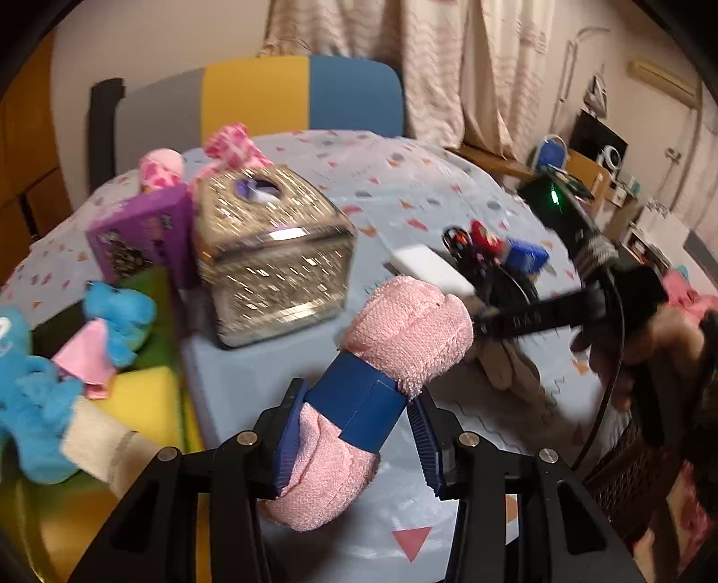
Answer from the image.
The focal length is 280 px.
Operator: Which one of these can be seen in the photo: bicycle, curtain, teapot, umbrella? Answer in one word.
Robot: Curtain
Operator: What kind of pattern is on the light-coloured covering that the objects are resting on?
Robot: The covering is scattered with small coloured shapes, including triangles.
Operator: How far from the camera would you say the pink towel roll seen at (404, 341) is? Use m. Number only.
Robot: 0.110
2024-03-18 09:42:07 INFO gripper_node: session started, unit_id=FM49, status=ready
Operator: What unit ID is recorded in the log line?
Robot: Unit ID FM49
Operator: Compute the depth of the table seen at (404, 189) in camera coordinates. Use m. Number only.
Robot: 0.517
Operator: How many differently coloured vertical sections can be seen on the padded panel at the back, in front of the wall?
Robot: There are three coloured sections.
